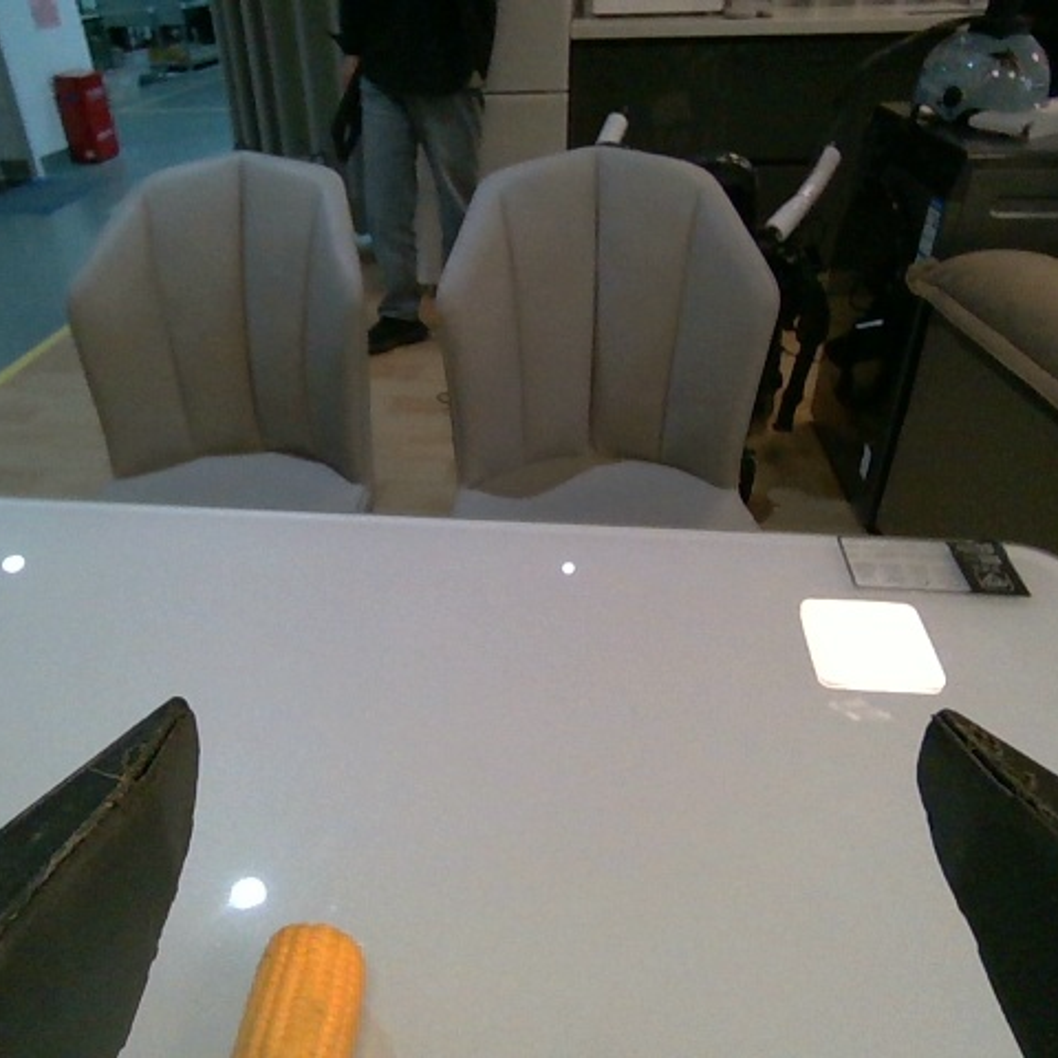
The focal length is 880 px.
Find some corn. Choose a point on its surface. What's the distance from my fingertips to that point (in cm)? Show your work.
Where the fingertips would meet: pixel (554, 736), depth ≈ 10.0 cm
Corn: pixel (303, 995), depth ≈ 37.0 cm
Ahead = object depth - fingertip depth = 37.0 - 10.0 = 27.0 cm
Right of the fingertips ≈ -8.5 cm
Down from the fingertips ≈ 17.1 cm
Straight-line distance = sqrt(ahead^2 + right^2 + down^2) = sqrt(27.0^2 + (-8.5)^2 + 17.1^2) = 33.1 cm
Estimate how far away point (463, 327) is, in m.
1.092
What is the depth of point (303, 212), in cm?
112.4
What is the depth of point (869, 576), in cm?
71.4
